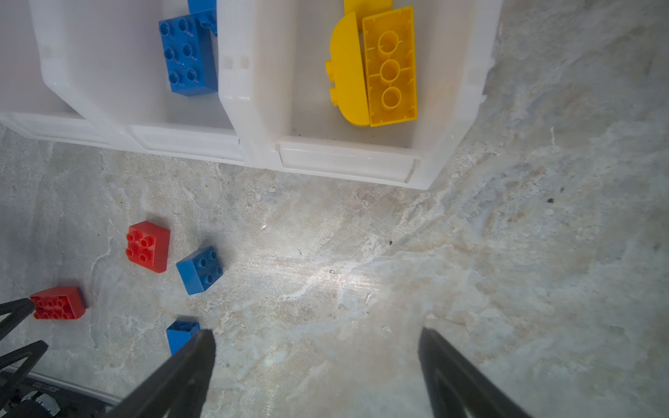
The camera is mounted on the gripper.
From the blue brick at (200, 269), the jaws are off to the right as seen in the photo.
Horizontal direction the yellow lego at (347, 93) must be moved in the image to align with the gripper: left.
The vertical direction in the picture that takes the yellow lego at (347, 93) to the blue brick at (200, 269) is down.
